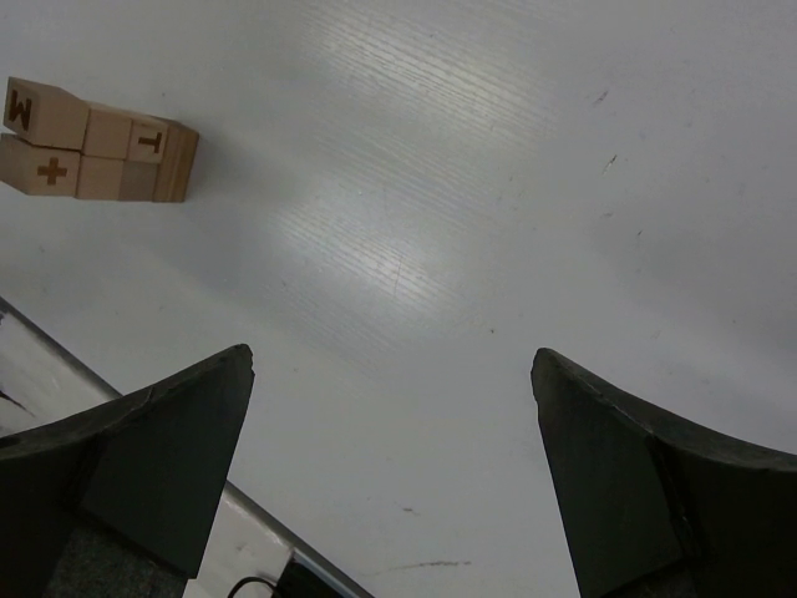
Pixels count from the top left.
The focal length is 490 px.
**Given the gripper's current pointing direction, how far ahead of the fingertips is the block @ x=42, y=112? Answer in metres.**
0.175 metres

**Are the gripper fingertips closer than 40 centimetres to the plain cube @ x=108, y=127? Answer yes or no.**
Yes

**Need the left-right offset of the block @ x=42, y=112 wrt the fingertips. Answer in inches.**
8.1 inches to the left

